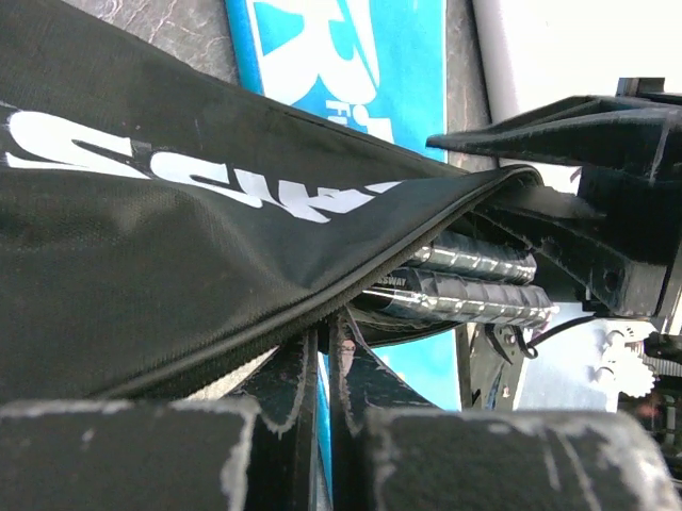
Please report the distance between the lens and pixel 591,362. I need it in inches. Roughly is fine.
29 inches
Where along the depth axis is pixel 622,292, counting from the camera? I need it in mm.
164 millimetres
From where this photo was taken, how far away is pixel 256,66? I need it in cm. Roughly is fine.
24 centimetres
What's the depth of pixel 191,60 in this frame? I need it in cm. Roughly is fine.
22 centimetres
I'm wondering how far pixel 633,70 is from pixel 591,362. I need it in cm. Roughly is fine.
47 centimetres
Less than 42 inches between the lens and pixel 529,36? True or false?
true
